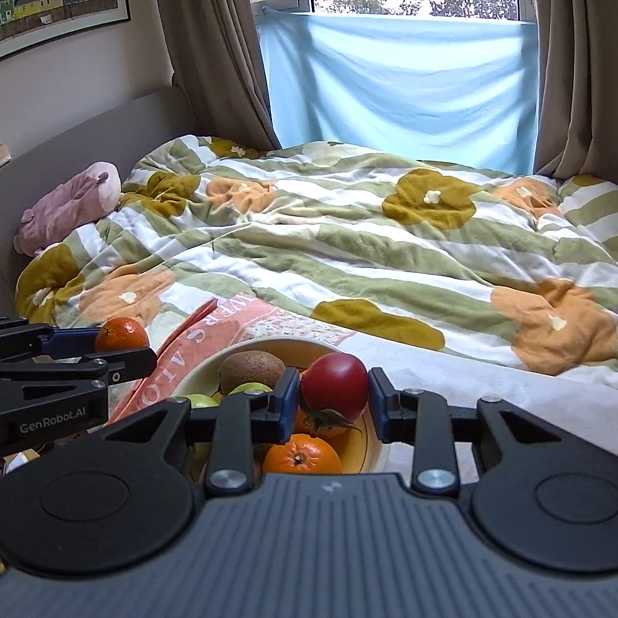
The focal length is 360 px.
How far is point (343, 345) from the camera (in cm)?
38.6
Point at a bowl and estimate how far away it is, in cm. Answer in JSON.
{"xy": [361, 451], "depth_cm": 27.3}
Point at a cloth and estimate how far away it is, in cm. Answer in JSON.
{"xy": [440, 89], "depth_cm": 119.9}
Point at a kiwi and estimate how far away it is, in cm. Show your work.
Location: (255, 365)
Edges: (219, 375), (285, 366)
Size in the image = √((285 − 219)² + (375 − 366)²) = 67 px
Real size ≈ 6.2 cm
Distance = focal length × real size / size in the image = 360 × 6.2 / 67 = 33.3 cm
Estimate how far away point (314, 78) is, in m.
1.36
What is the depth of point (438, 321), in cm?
63.1
